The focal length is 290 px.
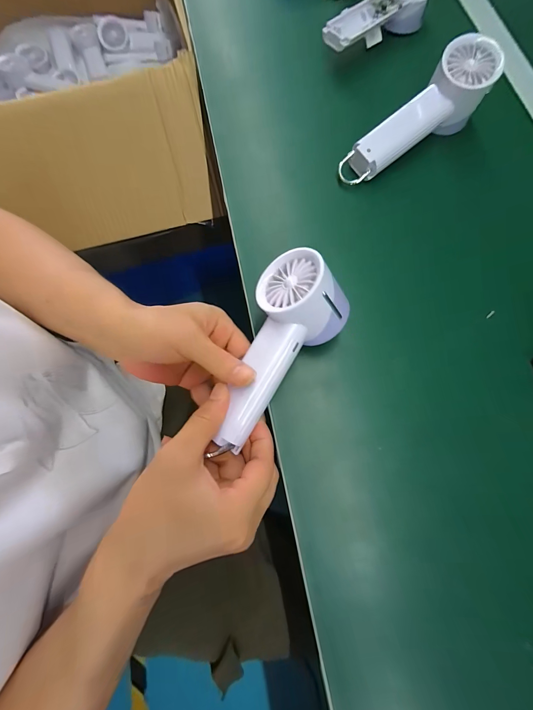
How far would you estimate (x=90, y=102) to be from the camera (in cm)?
42.9

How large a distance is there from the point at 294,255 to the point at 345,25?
1.181ft

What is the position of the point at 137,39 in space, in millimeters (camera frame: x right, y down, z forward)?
(-296, -722, 682)

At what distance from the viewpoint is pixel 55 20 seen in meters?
0.681

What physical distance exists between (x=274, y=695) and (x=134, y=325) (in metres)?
1.742

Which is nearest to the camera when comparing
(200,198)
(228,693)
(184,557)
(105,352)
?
(184,557)

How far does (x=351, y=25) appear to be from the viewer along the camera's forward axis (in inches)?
14.77

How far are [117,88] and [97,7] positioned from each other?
51.1 cm

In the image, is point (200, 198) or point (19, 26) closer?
point (200, 198)

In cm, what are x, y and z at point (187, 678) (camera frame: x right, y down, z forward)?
(-38.6, 158.8, 142.8)

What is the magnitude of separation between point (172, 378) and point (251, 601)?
28.6cm

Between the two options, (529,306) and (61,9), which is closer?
(529,306)

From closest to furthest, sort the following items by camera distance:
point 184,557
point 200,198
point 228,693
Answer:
point 184,557 → point 200,198 → point 228,693

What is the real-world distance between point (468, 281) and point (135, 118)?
603 mm

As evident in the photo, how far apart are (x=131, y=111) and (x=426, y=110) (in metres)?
0.408

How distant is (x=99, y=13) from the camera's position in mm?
667

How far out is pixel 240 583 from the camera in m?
0.367

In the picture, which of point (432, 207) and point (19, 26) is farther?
point (19, 26)

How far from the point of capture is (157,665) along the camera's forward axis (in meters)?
1.496

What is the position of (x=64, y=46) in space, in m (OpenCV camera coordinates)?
(-0.464, -0.710, 0.686)

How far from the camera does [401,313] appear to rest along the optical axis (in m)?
0.565

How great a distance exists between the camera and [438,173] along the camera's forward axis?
1.512 feet

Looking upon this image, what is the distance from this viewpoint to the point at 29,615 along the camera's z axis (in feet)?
0.726
